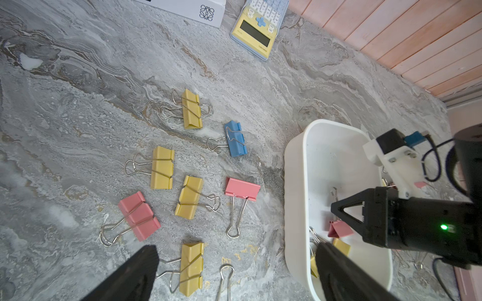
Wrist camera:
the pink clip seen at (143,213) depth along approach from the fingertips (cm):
8.9
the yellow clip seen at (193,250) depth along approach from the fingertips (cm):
7.5
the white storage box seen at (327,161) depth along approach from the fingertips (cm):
22.7
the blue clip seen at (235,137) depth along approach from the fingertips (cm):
17.7
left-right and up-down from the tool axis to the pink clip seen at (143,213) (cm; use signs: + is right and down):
(-11.2, 6.3)
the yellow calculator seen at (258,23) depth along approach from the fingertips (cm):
32.4
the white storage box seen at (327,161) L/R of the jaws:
right
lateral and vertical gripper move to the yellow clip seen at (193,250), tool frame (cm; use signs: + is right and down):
(-5.4, 10.6)
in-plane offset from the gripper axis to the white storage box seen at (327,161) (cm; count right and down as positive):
(17.7, 7.3)
